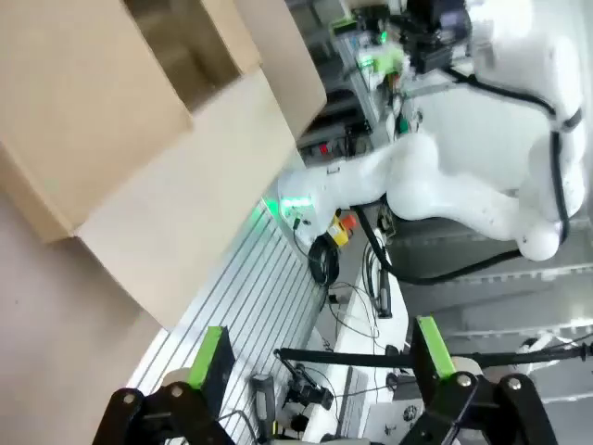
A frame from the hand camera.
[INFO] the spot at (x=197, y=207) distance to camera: 331 mm
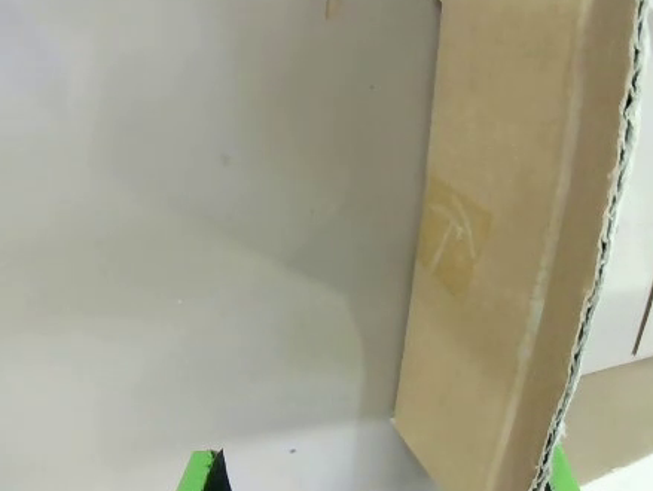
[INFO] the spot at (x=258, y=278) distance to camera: 263 mm
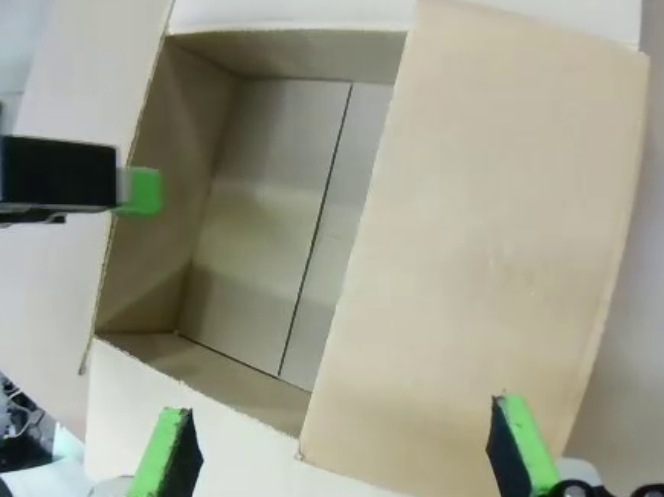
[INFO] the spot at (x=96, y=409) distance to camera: 413 mm
